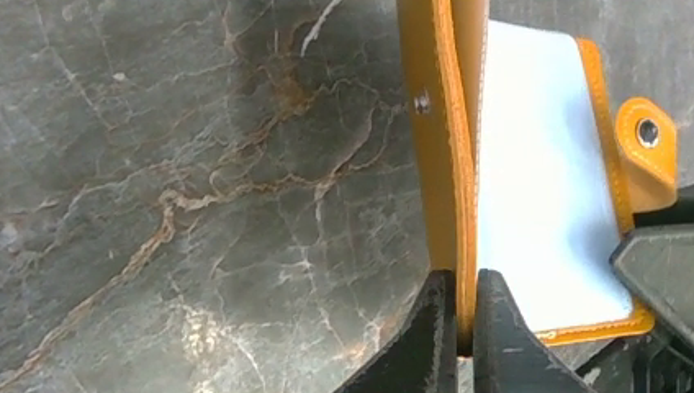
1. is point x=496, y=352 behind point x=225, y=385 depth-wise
no
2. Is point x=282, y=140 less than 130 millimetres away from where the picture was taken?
no
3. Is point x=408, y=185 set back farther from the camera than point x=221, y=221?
yes
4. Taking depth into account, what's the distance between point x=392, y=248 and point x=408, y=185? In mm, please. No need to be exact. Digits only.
22
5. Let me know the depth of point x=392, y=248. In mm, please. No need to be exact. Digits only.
229
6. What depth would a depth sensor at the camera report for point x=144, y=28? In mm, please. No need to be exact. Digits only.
164
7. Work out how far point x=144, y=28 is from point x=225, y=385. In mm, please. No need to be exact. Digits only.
86
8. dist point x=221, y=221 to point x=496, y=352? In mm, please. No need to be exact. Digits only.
98
